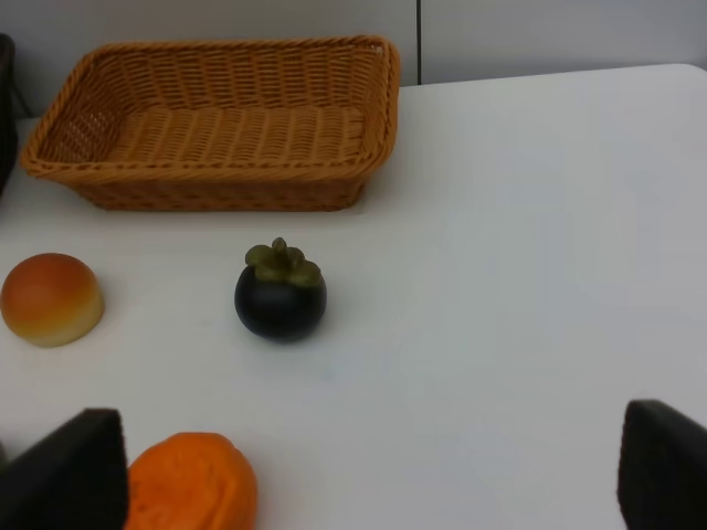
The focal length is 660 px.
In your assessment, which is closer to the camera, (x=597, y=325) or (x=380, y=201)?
(x=597, y=325)

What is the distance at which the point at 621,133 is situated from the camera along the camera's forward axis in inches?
23.13

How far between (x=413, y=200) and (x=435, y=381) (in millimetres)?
179

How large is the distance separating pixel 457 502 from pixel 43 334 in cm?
29.8

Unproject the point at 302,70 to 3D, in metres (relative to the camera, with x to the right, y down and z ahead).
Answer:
(-0.047, -0.190, 0.638)

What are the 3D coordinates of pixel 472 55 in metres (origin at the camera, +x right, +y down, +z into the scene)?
(0.125, -0.221, 0.691)

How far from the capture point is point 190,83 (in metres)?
0.653

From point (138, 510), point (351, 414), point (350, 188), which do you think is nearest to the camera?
point (138, 510)

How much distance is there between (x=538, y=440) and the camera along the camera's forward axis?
0.396 meters

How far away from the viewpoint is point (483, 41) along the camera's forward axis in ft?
2.229

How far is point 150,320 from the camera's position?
488mm

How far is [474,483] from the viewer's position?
38.2 cm

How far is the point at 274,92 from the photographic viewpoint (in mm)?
653

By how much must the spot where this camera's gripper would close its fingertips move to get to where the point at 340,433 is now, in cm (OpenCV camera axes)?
(-1.1, 7.0, 29.1)

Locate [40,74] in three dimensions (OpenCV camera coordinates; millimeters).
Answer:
(-328, -206, 709)

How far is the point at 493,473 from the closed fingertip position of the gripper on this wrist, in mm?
288

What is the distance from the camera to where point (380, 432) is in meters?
0.408

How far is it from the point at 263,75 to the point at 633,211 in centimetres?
35.7

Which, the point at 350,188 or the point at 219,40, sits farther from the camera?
the point at 219,40

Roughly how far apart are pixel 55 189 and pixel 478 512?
18.13 inches

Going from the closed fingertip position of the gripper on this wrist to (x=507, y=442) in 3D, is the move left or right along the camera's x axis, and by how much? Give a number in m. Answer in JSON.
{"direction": "right", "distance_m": 0.088}

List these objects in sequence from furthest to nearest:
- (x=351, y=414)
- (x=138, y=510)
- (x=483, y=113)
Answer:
1. (x=483, y=113)
2. (x=351, y=414)
3. (x=138, y=510)

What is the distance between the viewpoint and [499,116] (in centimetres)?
62.2

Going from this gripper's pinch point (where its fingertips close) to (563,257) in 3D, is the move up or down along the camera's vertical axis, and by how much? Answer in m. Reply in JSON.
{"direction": "up", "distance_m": 0.039}

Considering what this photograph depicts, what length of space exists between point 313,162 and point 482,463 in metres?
0.248

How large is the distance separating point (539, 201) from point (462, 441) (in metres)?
0.226

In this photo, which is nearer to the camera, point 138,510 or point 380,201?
point 138,510
